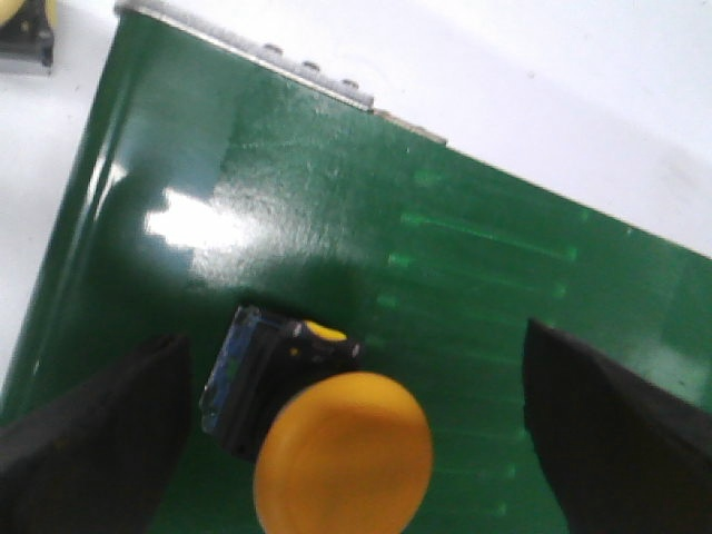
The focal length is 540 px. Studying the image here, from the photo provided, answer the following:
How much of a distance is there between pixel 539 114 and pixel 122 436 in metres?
0.273

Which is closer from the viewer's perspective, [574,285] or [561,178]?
[574,285]

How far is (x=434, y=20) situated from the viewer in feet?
0.885

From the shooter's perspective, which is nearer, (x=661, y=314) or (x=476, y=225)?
(x=476, y=225)

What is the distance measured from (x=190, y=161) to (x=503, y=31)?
19.5 centimetres

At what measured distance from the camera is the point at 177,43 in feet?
0.525

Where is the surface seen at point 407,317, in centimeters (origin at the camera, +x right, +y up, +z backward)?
(1.9, -2.7, -19.9)

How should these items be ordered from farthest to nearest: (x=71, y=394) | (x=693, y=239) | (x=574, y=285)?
(x=693, y=239)
(x=574, y=285)
(x=71, y=394)

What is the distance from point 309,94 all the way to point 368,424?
4.15 inches

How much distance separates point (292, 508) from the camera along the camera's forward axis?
11.7 cm

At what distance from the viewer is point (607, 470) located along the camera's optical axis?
3.27 inches

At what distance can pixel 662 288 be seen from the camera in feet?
0.808

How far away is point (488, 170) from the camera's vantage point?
0.205m

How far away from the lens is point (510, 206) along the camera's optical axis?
21.1cm

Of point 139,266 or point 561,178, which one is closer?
point 139,266

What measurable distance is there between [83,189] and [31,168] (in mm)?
68

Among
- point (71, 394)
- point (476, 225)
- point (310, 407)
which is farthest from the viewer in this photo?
point (476, 225)

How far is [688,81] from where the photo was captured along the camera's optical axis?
344 millimetres

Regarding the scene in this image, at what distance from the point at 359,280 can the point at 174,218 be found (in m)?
0.065

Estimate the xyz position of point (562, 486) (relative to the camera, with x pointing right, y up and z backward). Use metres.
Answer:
(0.036, -0.042, -0.095)

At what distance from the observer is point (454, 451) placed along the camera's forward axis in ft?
0.691

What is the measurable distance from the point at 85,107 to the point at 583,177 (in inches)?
10.08

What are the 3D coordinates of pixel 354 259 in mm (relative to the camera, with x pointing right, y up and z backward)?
(-1, -6, -189)
